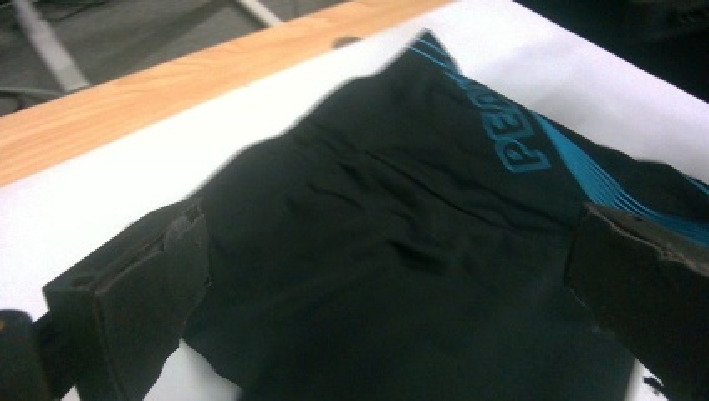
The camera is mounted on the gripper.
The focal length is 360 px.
Straight-line distance, the black cloth at x=402, y=276 to the spot at x=402, y=172: 3.3 inches.
From the viewpoint of this photo, the black cloth at x=402, y=276 is 9.1 inches away.
Going straight from the spot at x=159, y=25 to the spot at x=497, y=154 covers 64.5 inches.
Along the camera's viewing axis, the spot at x=497, y=154 is 12.2 inches out.
Of the two, the spot at x=492, y=233 and the spot at x=159, y=25, the farther is the spot at x=159, y=25.
The range from the camera to the spot at x=149, y=25 is 57.9 inches.
